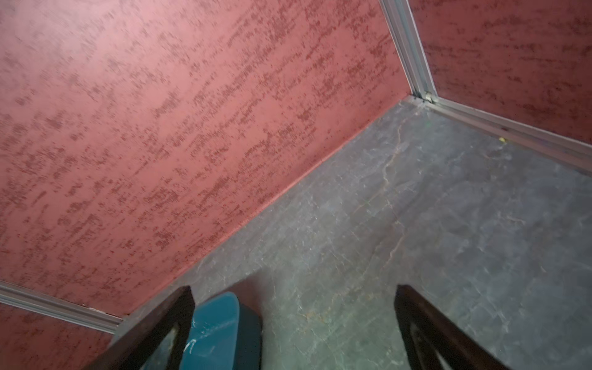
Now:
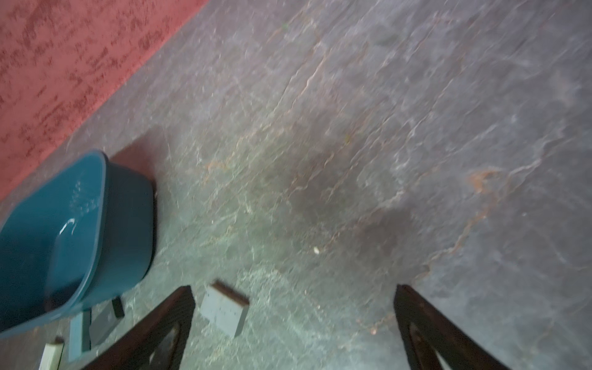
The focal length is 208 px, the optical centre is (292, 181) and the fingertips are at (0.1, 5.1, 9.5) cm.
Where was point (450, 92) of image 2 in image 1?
[536, 292]
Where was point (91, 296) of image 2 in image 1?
out of view
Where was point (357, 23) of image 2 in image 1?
[428, 210]
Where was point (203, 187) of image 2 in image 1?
[302, 336]
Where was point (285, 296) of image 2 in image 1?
out of view
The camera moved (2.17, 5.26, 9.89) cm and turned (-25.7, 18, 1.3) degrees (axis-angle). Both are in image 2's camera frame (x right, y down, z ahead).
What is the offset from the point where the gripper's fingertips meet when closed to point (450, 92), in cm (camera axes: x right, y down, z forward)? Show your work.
Same point in image 1: (536, 292)
Lens distortion: small, but non-square pixels can throw off triangulation
Estimated depth ≈ 16.9 cm
Right of the camera ≈ 12.9 cm
Down from the camera ≈ -6.8 cm
Offset = (right, down, depth) − fingertips = (12.9, -6.8, 16.9) − (0.1, 5.1, 9.5) = (12.8, -11.9, 7.4) cm
Between the fingers? no
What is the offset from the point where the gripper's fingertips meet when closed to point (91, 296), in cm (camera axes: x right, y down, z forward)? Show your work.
Same point in image 1: out of view, so can't triangulate
Estimated depth ≈ 20.2 cm
Right of the camera ≈ -19.6 cm
Down from the camera ≈ 10.5 cm
Offset = (right, down, depth) − fingertips = (-19.6, 10.5, 20.2) − (0.1, 5.1, 9.5) = (-19.7, 5.4, 10.7) cm
Between the fingers? no
